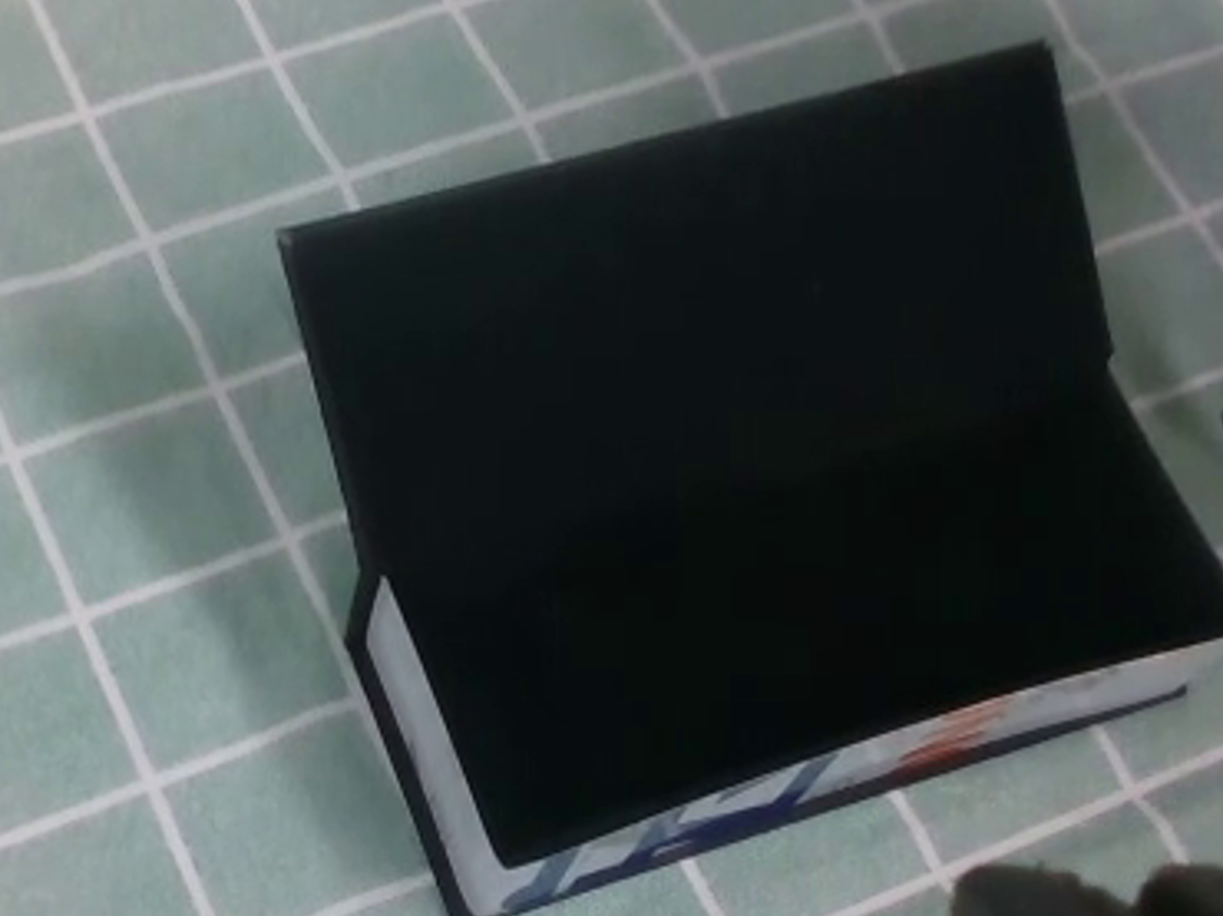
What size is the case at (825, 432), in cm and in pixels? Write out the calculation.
Real size ≈ 16.0 cm
Edge pixels: (358, 587), (1108, 339)
Size in pixels = √((1108 − 358)² + (587 − 339)²) = 790 px
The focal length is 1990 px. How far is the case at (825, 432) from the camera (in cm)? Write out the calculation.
Depth = focal length × real size / size in pixels = 1990 × 16.0 / 790 = 40.3 cm
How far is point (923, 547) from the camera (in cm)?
38.8
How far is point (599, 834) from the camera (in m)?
0.36
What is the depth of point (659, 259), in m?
0.39
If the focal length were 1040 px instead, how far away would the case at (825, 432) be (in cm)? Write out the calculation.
Depth = focal length × real size / size in pixels = 1040 × 16.0 / 790 = 21.1 cm
